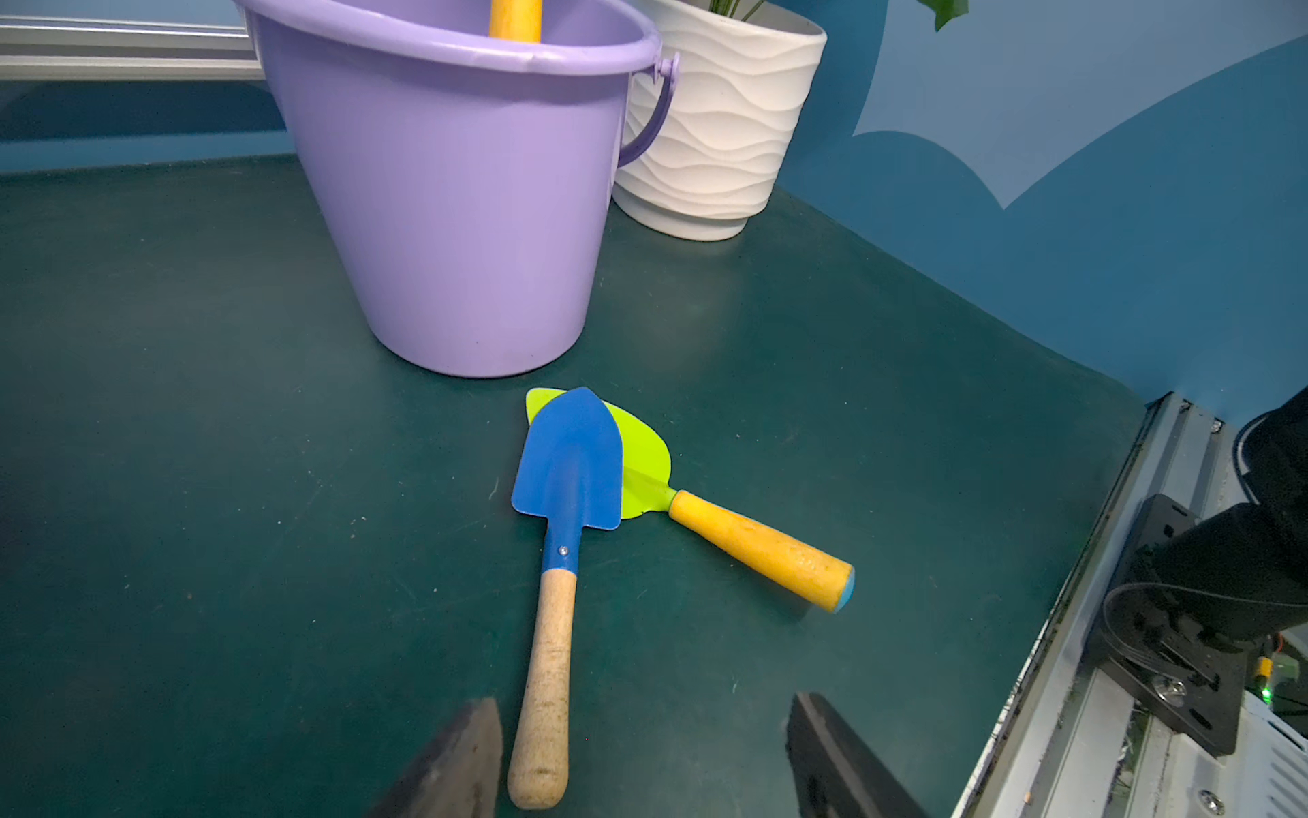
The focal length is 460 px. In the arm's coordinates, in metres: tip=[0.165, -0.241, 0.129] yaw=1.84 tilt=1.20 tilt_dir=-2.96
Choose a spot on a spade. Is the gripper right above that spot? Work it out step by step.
Spade: at (570, 461)
Spot straight below the gripper: (587, 778)
Gap right in the picture ≈ -0.022 m
Gap up in the picture ≈ 0.130 m
Picture right, in the arm's axes = (cos(yaw), sin(yaw)) = (cos(1.84), sin(1.84)) = (-0.266, 0.964)
Picture up, in the arm's axes = (-sin(yaw), cos(yaw)) = (-0.964, -0.266)
Move = gap right · picture right + gap up · picture up = -0.022 · (-0.266, 0.964) + 0.130 · (-0.964, -0.266) = (-0.119, -0.056) m
New position = tip + move = (0.165, -0.241) + (-0.119, -0.056) = (0.046, -0.297) m
Distance to move = √((-0.119)² + (-0.056)²) = 0.132 m
Lined up (within 0.02 m)? 0.132 ≥ 0.02, so no
